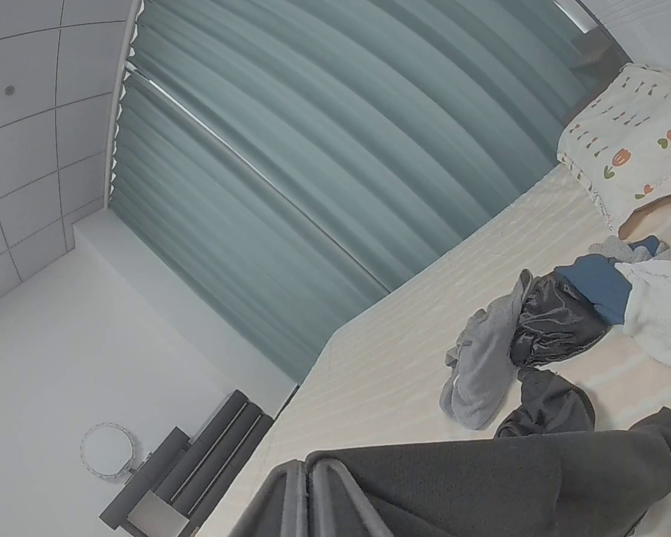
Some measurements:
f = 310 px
farther one between the spot at pixel <371, 377> and the spot at pixel <158, 238> = The spot at pixel <158, 238>
farther one between the spot at pixel <75, 367> and the spot at pixel <578, 305> = The spot at pixel <75, 367>
farther one between the spot at pixel <489, 87> and the spot at pixel <118, 205> = The spot at pixel <118, 205>
the spot at pixel <572, 360> depth from viewpoint = 0.45m
the spot at pixel <118, 205> ↔ the spot at pixel <158, 238> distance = 0.65m
